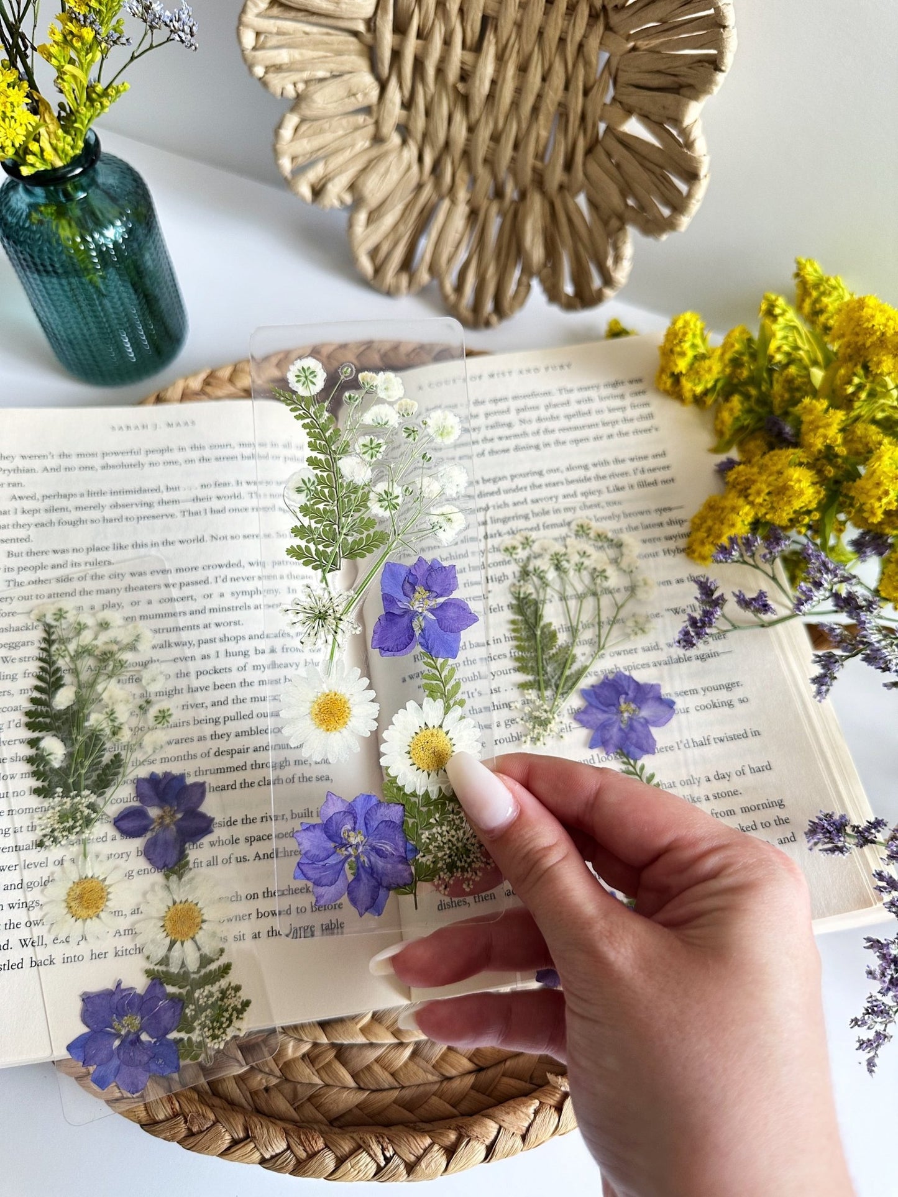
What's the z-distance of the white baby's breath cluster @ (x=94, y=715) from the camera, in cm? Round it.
29 centimetres
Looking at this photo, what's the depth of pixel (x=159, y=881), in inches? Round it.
11 inches
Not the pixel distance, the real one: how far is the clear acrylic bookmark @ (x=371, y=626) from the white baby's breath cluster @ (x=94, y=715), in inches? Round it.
3 inches
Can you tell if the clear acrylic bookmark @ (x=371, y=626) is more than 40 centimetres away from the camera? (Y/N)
N
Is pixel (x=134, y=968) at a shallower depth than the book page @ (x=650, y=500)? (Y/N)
Y
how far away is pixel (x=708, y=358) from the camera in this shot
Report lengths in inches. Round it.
13 inches
